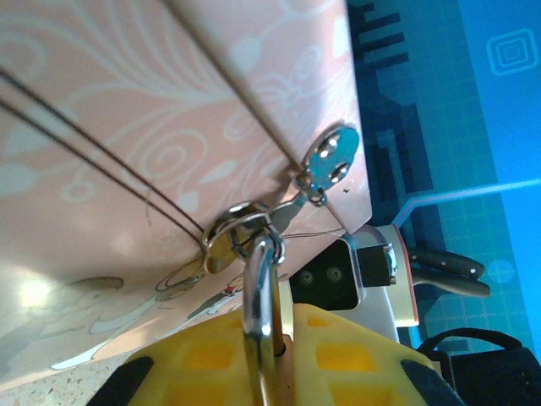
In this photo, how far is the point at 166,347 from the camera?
0.067 m

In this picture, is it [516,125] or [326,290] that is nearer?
[326,290]

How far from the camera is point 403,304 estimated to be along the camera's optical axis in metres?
0.447

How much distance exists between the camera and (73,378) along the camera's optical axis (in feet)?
0.558

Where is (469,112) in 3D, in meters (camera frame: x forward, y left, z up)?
(0.628, -0.383, 0.174)

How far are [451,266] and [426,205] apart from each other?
149 millimetres

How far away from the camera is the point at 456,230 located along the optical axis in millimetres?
628

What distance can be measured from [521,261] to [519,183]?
0.143 m

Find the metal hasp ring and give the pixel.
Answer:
(241, 227)

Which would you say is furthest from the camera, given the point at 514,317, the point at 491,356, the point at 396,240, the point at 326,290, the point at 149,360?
the point at 514,317

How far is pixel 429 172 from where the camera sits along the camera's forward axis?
2.115 ft

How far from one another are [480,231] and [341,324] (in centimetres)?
66.1

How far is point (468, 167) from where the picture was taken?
0.626 metres

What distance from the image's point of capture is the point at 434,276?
535 mm

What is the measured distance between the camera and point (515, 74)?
1.992 feet

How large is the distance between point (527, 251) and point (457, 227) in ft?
0.399

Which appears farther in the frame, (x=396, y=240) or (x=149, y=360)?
(x=396, y=240)

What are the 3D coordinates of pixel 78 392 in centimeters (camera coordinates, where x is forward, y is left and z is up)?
(17.1, 10.1, -9.9)
